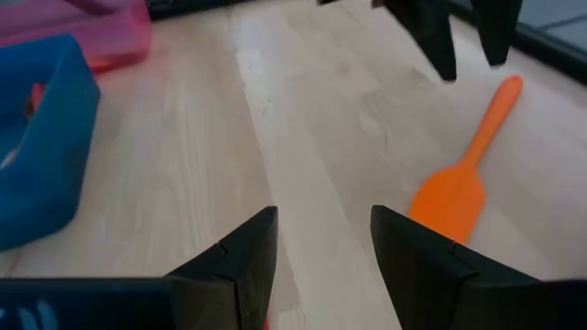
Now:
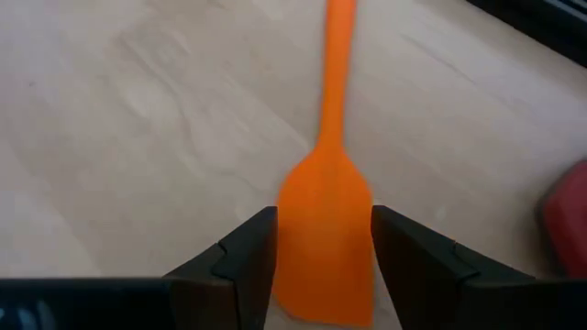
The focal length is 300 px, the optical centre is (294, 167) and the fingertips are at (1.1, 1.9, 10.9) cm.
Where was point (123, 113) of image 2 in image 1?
[356, 127]
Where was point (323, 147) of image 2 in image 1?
[463, 165]
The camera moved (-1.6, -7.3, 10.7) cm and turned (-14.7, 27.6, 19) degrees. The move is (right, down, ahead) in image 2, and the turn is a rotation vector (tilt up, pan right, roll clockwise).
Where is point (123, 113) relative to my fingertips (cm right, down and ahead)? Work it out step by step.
Match in image 1: (356, 127)
Lens distortion: small
Corrected for the turn = (356, 127) rotated by (14.7, -27.6, -19) degrees = (177, 47)
Disparity in y = 47 - 113 = -66 px
Pixels from centre = 47 - 167 = -120 px
Depth = (focal length * move down - pixels from centre * move ahead) / disparity = (300 * (-7.3) - (-120) * 10.7) / (-66) = (-2190 - (-1284)) / (-66) = -906 / (-66) = 13.7 cm
Right of the camera = (x - centre x) * depth / focal length = (123 - 294) * 13.7 / 300 = -7.8 cm
Down from the camera = (y - centre y) * depth / focal length = (113 - 167) * 13.7 / 300 = -2.5 cm
Offset = (right, down, depth) - fingertips = (-7.8, -2.5, 13.7) - (1.1, 1.9, 10.9) = (-8.9, -4.4, 2.8) cm
Between the fingers? no
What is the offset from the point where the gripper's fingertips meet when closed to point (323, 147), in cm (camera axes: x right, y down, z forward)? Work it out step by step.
Match in image 1: (463, 165)
Lens distortion: small
Corrected for the turn = (463, 165) rotated by (14.7, -27.6, -19) degrees = (288, 63)
Disparity in y = 63 - 147 = -84 px
Pixels from centre = 63 - 167 = -104 px
Depth = (focal length * move down - pixels from centre * move ahead) / disparity = (300 * (-7.3) - (-104) * 10.7) / (-84) = (-2190 - (-1112.8)) / (-84) = -1077.2 / (-84) = 12.8 cm
Right of the camera = (x - centre x) * depth / focal length = (323 - 294) * 12.8 / 300 = 1.2 cm
Down from the camera = (y - centre y) * depth / focal length = (147 - 167) * 12.8 / 300 = -0.9 cm
Offset = (right, down, depth) - fingertips = (1.2, -0.9, 12.8) - (1.1, 1.9, 10.9) = (0.1, -2.8, 1.9) cm
Between the fingers? no
